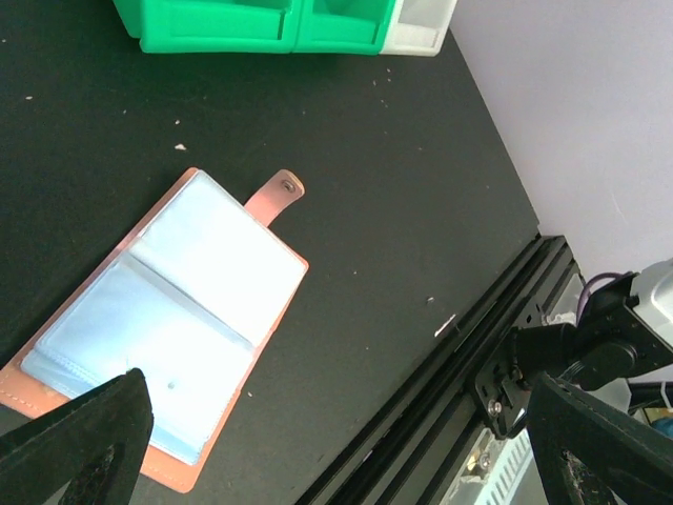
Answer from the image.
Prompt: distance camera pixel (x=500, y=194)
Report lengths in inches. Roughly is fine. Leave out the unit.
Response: 22

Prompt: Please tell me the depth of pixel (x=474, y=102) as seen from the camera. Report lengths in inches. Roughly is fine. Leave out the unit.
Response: 23

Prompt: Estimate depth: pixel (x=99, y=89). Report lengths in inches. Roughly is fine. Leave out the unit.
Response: 9

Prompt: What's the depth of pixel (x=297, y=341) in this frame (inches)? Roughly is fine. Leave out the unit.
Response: 11

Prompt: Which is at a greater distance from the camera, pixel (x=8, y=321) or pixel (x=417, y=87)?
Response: pixel (x=417, y=87)

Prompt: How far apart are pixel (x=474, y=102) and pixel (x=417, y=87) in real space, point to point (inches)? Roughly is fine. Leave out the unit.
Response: 6

